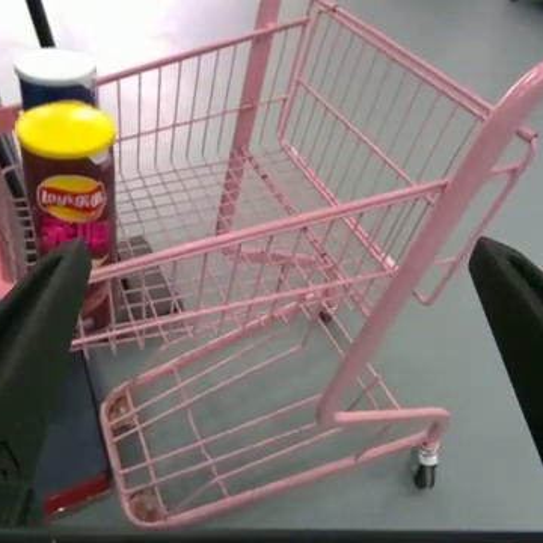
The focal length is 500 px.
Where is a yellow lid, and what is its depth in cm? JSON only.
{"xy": [65, 128], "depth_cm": 35.1}
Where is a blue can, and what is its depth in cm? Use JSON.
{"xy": [55, 70], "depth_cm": 43.3}
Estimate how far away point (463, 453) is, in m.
1.021
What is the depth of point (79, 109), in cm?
36.7
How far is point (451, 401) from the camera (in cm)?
109.7
